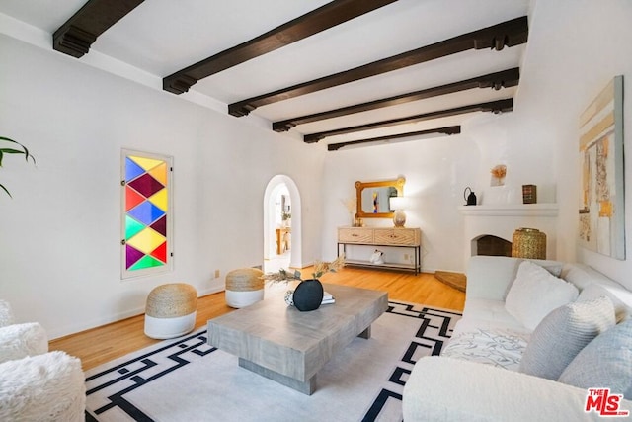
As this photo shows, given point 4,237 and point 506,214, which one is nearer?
point 4,237

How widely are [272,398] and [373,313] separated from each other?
102 centimetres

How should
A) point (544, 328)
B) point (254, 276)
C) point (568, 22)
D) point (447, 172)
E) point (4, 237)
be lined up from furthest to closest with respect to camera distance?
1. point (447, 172)
2. point (254, 276)
3. point (4, 237)
4. point (568, 22)
5. point (544, 328)

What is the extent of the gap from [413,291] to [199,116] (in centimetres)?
391

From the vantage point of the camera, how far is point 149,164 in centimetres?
339

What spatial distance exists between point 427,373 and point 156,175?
354 cm

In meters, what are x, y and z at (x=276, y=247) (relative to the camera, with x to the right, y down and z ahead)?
(-1.13, 1.03, 8.12)

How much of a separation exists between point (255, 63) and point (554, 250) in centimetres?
420

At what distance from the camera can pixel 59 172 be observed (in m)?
2.68

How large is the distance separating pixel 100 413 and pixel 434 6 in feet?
11.6

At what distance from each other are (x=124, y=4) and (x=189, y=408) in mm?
2743

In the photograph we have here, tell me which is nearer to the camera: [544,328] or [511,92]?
[544,328]

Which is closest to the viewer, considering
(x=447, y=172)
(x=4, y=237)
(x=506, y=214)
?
(x=4, y=237)

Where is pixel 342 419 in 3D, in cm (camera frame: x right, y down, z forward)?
(15, 116, 159)

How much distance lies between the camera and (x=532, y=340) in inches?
47.2

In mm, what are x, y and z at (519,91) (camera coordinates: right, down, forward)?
(2472, -1449, 3482)

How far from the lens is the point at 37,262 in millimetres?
2553

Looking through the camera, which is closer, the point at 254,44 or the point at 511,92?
the point at 254,44

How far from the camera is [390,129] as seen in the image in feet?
18.2

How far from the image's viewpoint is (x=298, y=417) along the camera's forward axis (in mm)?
1608

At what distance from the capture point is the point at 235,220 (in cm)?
445

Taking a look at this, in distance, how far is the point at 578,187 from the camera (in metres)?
2.50

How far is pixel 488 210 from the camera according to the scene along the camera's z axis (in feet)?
13.8
